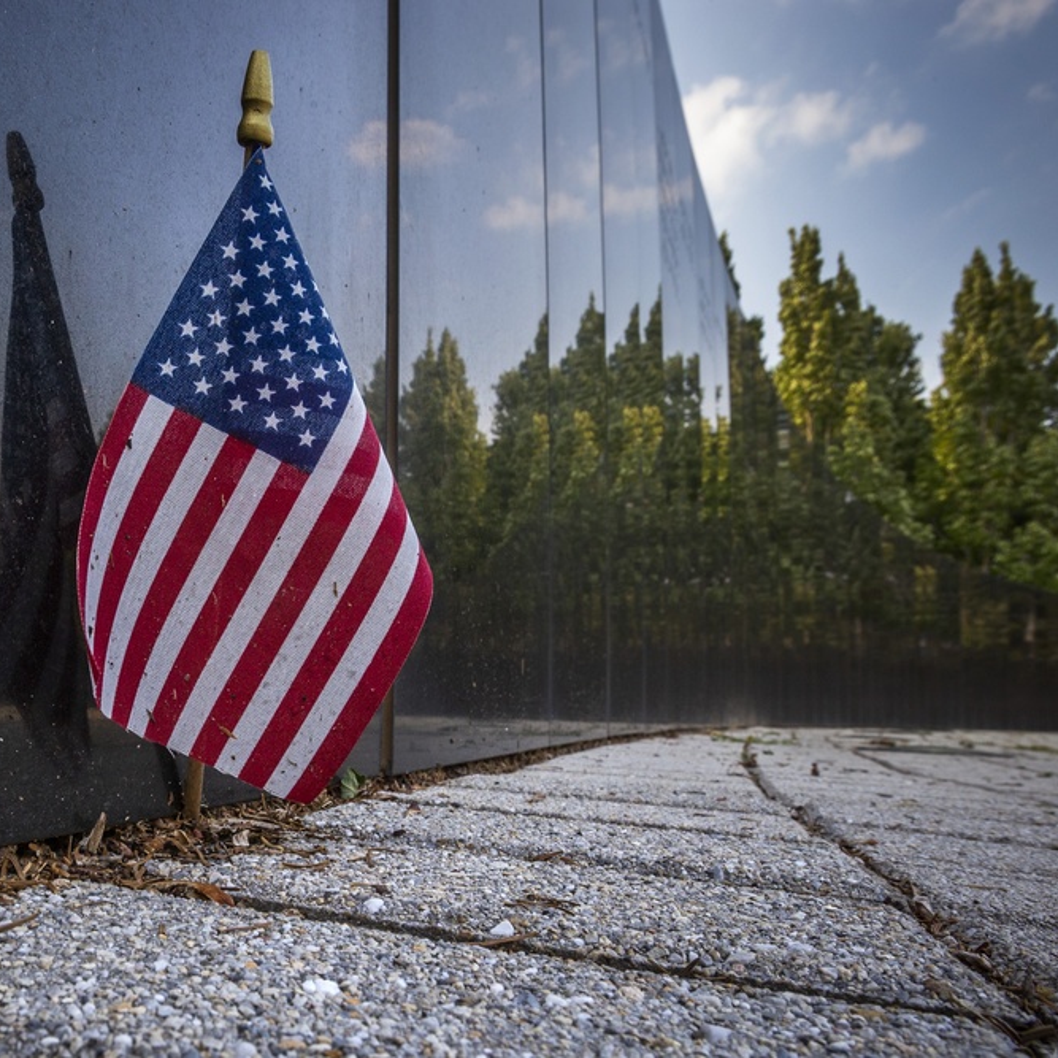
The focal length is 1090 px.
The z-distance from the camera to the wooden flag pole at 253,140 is 507mm.
